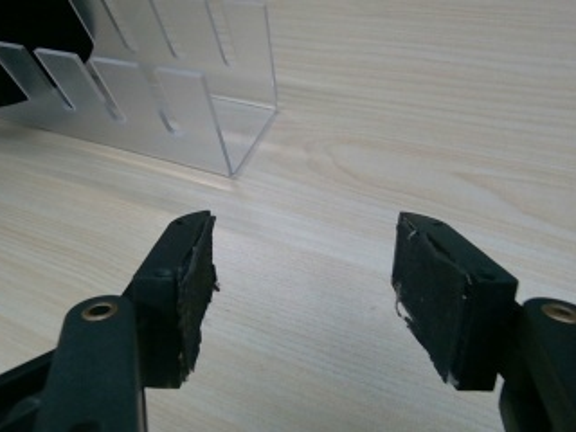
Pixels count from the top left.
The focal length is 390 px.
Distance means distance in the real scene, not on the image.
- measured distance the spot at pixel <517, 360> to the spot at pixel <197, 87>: 15.5 cm
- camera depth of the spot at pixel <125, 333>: 6.1 cm
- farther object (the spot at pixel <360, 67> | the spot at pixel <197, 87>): the spot at pixel <360, 67>
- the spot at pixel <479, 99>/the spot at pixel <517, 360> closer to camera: the spot at pixel <517, 360>
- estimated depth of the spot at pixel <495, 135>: 22.6 cm
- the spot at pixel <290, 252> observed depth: 19.1 cm
